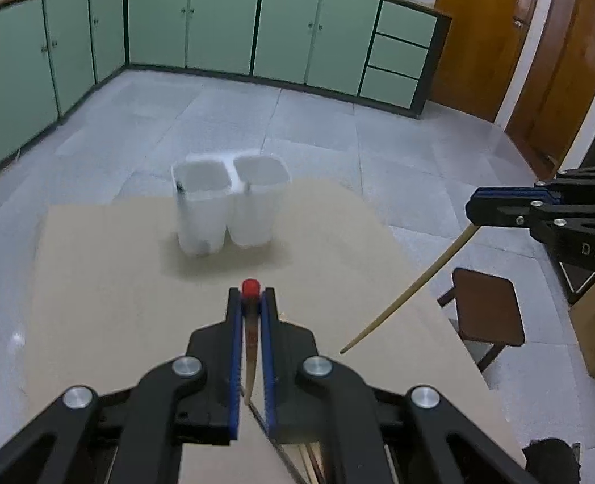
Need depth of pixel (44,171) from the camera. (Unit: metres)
Roughly 1.23 m from the viewpoint.
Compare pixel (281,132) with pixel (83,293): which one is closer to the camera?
It looks like pixel (83,293) is nearer.
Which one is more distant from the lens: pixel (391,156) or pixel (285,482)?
Pixel (391,156) is more distant.
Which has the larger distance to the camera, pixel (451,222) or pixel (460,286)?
Pixel (451,222).
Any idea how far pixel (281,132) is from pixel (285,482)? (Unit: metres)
Roughly 1.68 m.
